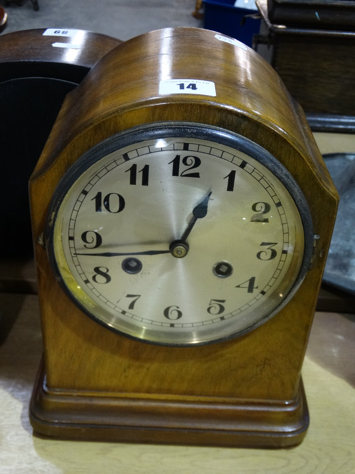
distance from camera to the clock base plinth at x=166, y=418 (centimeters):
66.0
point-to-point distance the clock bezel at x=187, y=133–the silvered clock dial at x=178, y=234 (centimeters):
8.3
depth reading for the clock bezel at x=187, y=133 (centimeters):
53.3
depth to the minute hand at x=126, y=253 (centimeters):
58.7
